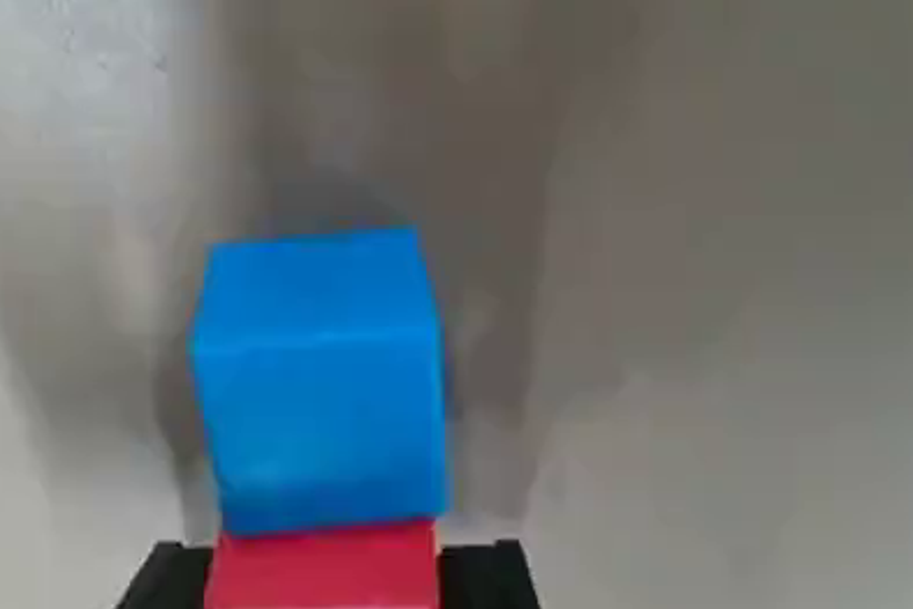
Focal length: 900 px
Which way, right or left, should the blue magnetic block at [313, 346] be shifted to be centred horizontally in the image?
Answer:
right
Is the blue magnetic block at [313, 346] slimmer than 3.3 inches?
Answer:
Yep.
